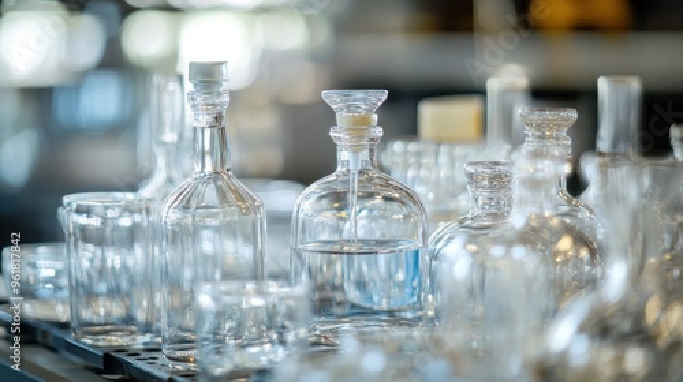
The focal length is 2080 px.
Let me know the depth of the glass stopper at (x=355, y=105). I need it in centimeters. About 134 cm from the camera.
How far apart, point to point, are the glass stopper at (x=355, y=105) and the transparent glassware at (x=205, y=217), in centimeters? I'd say 12 cm.
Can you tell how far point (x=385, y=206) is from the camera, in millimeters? Somewhere near 1368 mm.
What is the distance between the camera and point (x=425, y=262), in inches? Point (x=425, y=262) sits about 53 in away.
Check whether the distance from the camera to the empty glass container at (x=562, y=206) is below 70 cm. No.
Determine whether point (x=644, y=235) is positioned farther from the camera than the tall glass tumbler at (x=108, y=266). No.
